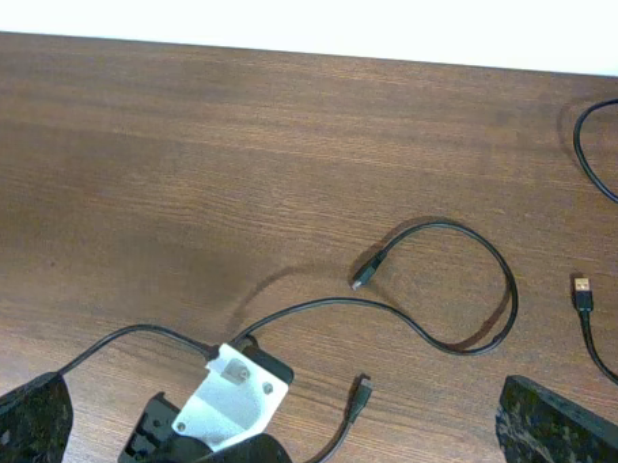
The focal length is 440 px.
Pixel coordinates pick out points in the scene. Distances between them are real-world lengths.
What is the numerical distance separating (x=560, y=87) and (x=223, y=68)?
0.41 m

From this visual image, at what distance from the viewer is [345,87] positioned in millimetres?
557

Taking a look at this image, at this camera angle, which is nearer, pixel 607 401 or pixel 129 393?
pixel 607 401

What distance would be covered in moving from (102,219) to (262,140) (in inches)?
8.80

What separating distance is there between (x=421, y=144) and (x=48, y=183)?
47.9cm

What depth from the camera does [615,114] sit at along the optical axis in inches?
20.05

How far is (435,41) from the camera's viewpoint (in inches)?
20.58

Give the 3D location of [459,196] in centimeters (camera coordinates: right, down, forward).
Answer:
(16.7, -3.9, 49.8)

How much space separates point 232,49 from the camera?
59.6 cm

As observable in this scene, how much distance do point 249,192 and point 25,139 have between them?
1.111 feet

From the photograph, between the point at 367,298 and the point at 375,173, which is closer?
the point at 367,298

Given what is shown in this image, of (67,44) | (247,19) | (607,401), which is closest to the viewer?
(607,401)

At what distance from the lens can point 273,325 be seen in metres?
0.47

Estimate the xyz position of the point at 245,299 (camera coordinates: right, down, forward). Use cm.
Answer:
(-7.1, 7.6, 48.7)

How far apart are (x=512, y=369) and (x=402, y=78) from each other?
35.5cm

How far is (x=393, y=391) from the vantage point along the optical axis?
0.44 meters

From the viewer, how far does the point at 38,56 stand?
0.63m

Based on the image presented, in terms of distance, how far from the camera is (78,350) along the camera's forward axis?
0.49 metres

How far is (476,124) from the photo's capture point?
0.52m

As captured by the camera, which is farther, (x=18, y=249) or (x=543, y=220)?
(x=18, y=249)

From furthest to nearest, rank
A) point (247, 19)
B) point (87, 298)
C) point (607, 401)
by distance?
1. point (247, 19)
2. point (87, 298)
3. point (607, 401)

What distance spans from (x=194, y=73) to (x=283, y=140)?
16.5cm

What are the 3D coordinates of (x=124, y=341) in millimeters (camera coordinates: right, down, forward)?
(-209, 125, 486)
